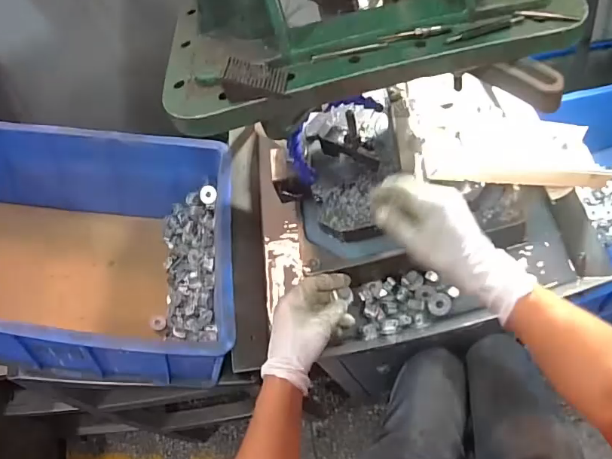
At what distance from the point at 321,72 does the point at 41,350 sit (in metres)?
0.593

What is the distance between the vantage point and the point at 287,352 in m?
0.487

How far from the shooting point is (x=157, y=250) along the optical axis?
0.837 metres

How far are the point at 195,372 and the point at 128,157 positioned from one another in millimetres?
368

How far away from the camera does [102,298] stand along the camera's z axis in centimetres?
76.9

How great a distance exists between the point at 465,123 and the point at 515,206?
0.140 m

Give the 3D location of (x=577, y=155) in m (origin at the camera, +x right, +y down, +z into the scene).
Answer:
(0.386, -0.099, 0.574)

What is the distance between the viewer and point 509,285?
40.5cm

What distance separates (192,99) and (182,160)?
41.6 cm

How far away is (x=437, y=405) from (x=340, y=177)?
1.217 feet

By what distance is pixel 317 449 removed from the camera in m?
1.159

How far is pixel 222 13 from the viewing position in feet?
1.197

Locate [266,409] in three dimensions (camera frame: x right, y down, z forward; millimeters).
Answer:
(-45, 188, 459)

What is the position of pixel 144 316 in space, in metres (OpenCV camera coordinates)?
(-0.288, 0.157, 0.777)

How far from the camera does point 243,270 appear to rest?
0.635m

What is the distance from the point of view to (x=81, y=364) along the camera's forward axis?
2.103 ft

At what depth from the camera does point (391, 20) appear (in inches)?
13.46
